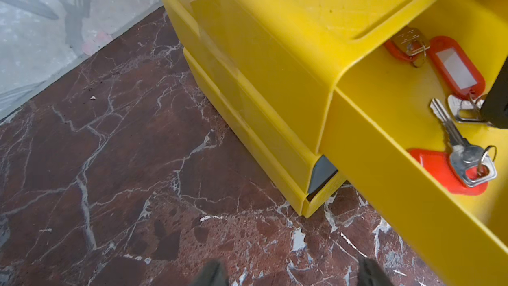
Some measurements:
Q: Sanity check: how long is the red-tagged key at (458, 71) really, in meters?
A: roughly 0.048 meters
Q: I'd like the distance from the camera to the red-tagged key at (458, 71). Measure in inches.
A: roughly 7.1 inches
